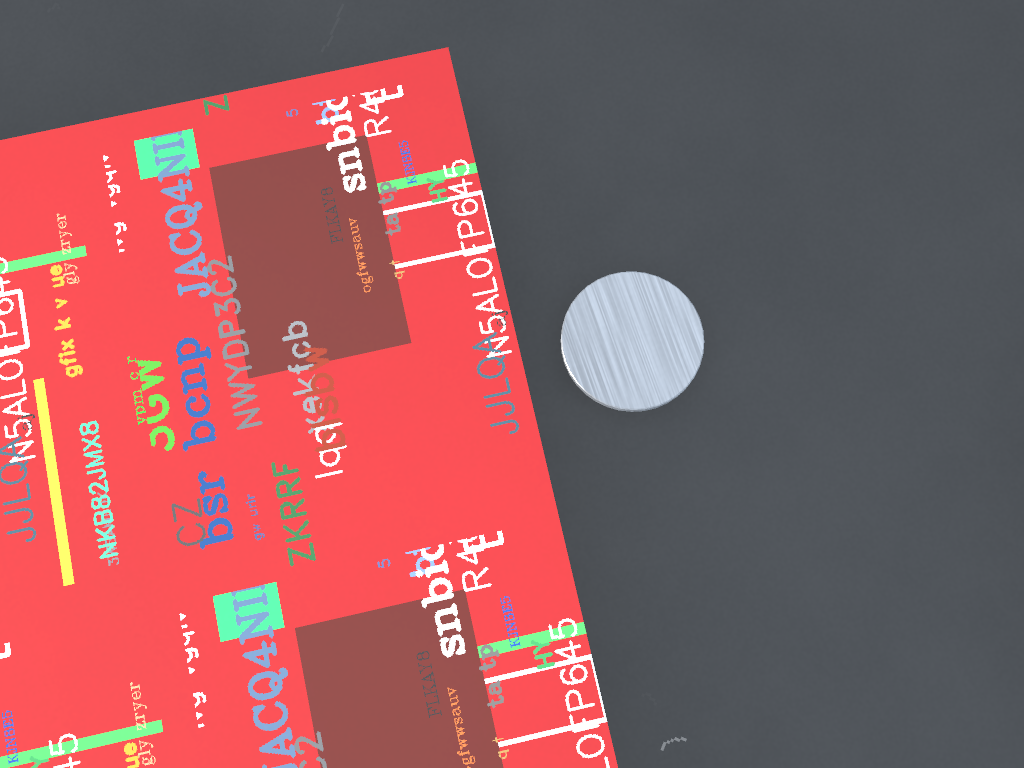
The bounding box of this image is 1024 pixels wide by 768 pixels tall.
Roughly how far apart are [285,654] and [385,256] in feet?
0.221

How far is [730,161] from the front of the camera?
0.782 feet

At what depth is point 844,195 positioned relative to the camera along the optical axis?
0.237 metres

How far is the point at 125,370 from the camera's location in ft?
0.692

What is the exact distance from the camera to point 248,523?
0.205m

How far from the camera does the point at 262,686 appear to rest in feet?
0.655

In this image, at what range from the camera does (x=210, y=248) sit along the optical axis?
0.216 meters

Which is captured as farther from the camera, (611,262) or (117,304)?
(611,262)

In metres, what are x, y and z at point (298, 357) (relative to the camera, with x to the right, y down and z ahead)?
(-0.035, -0.004, 0.211)

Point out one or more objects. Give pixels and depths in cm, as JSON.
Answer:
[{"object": "coin", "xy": [632, 341], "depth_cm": 22.9}]

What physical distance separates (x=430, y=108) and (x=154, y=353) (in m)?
0.063

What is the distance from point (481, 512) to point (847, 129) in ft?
0.336

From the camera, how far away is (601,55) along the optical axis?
0.798ft

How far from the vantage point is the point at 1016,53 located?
0.243 m

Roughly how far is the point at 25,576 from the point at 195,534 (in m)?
0.028

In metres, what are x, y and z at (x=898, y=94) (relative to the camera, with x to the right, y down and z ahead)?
(0.073, -0.055, 0.241)
